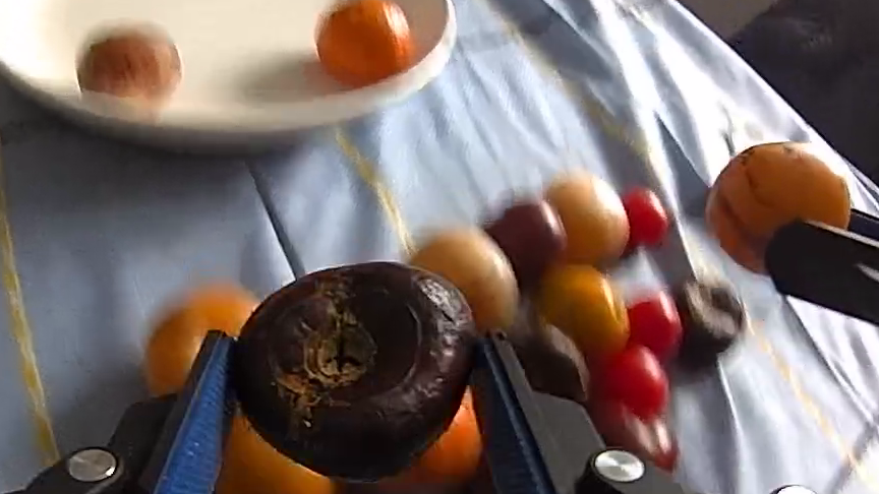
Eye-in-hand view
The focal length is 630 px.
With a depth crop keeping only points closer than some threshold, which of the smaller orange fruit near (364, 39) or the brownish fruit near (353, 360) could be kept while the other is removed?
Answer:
the brownish fruit
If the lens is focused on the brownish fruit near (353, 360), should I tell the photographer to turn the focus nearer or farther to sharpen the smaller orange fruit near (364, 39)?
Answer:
farther
